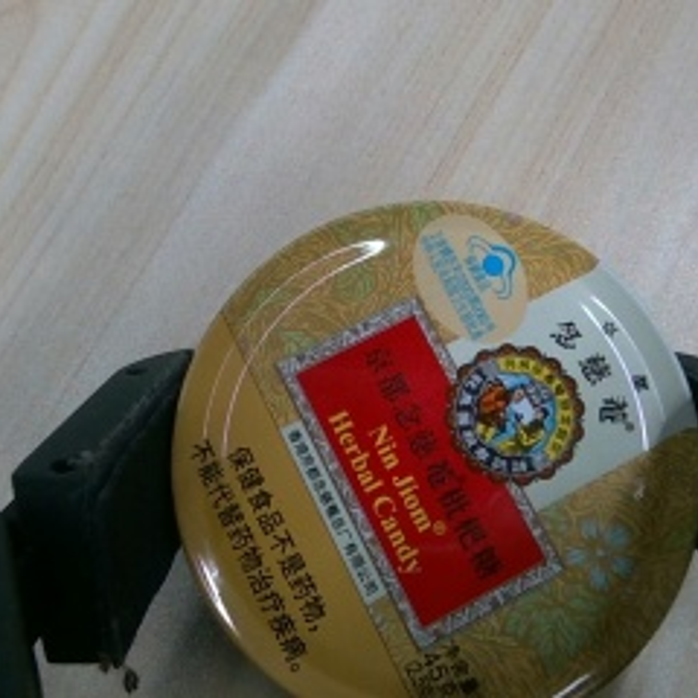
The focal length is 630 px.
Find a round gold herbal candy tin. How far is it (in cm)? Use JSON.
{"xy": [440, 466], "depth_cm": 8.3}
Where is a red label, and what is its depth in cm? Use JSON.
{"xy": [458, 542], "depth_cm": 8.1}
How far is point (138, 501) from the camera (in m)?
0.073
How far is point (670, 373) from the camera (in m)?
0.075
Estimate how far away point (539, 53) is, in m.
0.121
